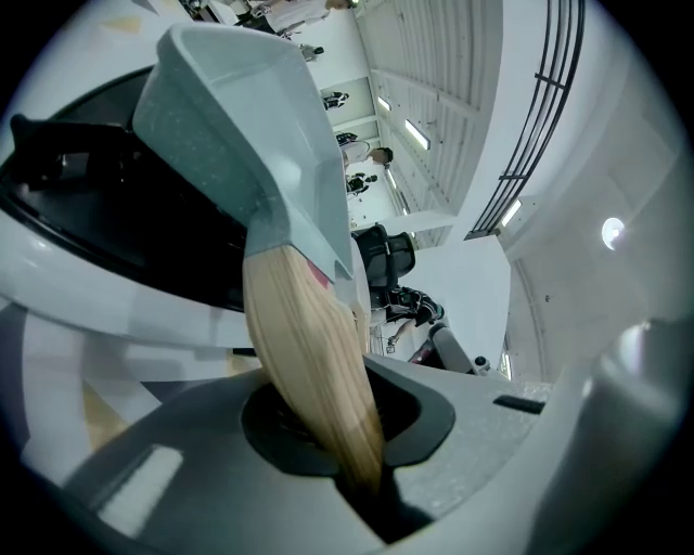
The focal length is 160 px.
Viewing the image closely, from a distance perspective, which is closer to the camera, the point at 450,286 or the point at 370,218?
the point at 450,286

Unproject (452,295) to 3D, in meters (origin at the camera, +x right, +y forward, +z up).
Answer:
(2.121, 2.951, -0.392)

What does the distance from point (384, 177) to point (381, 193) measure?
0.811 metres

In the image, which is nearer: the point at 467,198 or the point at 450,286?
the point at 467,198

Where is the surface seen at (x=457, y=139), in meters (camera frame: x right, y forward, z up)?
(1.744, 1.849, 2.177)

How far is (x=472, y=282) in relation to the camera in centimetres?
290.3

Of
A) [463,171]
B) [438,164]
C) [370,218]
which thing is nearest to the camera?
[463,171]

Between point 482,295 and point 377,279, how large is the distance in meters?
3.079

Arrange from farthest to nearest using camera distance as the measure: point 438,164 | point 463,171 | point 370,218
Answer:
point 370,218 → point 438,164 → point 463,171

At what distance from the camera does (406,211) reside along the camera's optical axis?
4986 millimetres

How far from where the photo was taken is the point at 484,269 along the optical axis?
2.886 meters

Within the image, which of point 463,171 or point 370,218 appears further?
point 370,218

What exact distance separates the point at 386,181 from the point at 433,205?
2859 mm

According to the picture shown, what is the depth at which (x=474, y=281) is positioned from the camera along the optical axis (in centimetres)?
289.2

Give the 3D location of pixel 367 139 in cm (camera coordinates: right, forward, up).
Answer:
(78.4, 534.5, 541.9)

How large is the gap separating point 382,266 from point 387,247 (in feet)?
0.423

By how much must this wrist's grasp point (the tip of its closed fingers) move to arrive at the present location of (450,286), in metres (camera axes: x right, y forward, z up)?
(2.089, 2.890, -0.166)

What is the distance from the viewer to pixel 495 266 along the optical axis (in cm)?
282.6

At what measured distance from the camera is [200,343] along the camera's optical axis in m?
0.117

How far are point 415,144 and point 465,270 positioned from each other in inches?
133.40

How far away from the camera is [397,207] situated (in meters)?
5.149

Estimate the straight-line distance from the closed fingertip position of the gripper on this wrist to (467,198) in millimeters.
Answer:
2808

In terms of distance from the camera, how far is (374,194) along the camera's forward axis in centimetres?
549.4

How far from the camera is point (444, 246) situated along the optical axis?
322.3cm

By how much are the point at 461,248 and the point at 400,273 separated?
118.20 inches
